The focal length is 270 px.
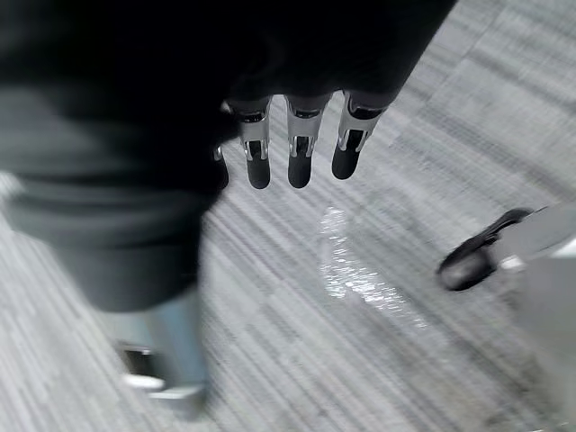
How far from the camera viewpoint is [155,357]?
0.642 ft

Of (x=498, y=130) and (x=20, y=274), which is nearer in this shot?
(x=498, y=130)

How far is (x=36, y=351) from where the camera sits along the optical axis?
1039 mm

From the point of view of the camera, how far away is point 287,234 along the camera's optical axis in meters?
0.625

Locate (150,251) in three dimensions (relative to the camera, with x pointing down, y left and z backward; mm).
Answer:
(9, 46, -98)

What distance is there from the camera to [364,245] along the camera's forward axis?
1.849 ft

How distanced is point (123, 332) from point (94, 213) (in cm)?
13.1

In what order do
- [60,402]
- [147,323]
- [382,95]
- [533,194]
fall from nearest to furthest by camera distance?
[382,95] → [147,323] → [533,194] → [60,402]

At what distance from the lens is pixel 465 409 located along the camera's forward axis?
1.631 ft

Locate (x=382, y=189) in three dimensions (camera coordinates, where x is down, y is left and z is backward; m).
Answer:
(-0.079, -0.217, -0.568)

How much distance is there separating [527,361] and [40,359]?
1492mm

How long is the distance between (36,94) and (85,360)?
3.657 ft

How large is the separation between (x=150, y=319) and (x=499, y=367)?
0.606 meters

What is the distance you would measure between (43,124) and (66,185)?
14mm

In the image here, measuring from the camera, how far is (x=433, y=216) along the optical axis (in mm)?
546

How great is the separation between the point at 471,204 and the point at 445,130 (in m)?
0.159

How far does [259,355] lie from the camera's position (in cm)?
63.6

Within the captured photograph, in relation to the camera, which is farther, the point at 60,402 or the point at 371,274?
the point at 60,402

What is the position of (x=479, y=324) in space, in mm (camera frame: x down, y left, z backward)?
(180, -371, -502)

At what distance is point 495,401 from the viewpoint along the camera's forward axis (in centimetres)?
48.4

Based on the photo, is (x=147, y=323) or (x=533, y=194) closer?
(x=147, y=323)

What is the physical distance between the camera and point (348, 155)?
0.172 metres

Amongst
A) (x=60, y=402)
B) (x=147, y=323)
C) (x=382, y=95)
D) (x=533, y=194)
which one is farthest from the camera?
(x=60, y=402)
